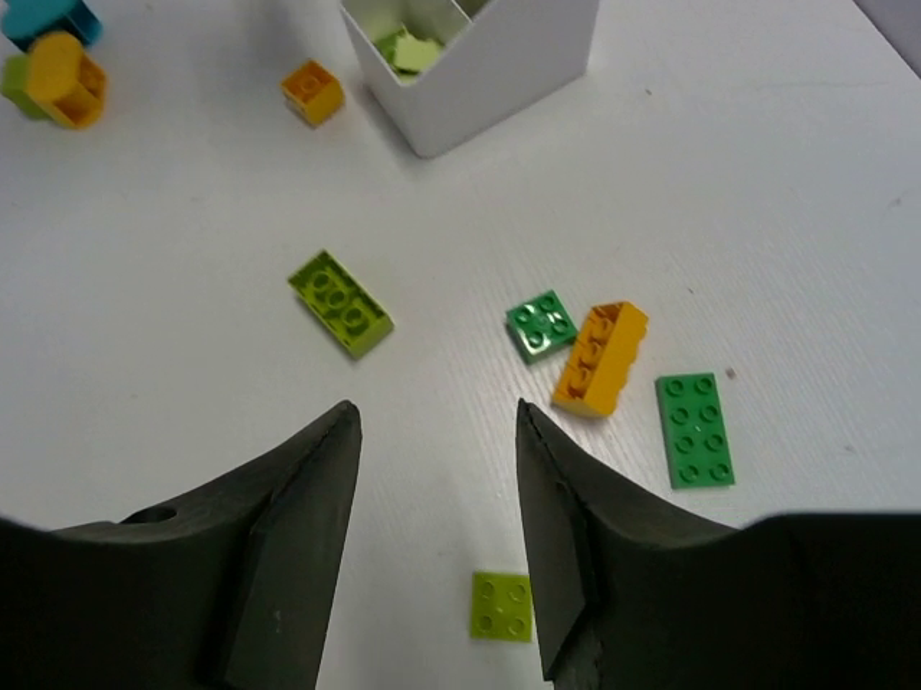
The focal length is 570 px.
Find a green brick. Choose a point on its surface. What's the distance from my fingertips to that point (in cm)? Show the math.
Where the fingertips would meet: at (437, 416), depth ≈ 14.9 cm
Green brick: at (331, 293), depth ≈ 34.5 cm
Forward = object depth - fingertip depth = 34.5 - 14.9 = 19.6 cm
Right of the fingertips ≈ -7.3 cm
Down from the fingertips ≈ -5.3 cm
Straight-line distance = √(forward² + right² + down²) = √(19.6² + (-7.3)² + (-5.3)²) = 21.6 cm
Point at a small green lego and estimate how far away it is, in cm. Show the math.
Pixel: (500, 611)
Edges: (500, 638), (505, 574)
Apparent size = √((505 - 500)² + (638 - 574)²) = 64 px
Physical size ≈ 3.1 cm
Depth = focal length · physical size / apparent size = 570 · 3.1 / 64 = 27.6 cm
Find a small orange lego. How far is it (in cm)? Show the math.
Pixel: (311, 89)
Edges: (296, 70), (332, 113)
Apparent size = √((332 - 296)² + (113 - 70)²) = 56 px
Physical size ≈ 4.0 cm
Depth = focal length · physical size / apparent size = 570 · 4.0 / 56 = 40.7 cm
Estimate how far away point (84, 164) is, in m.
0.42
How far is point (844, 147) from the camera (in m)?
0.37
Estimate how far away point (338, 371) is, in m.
0.35
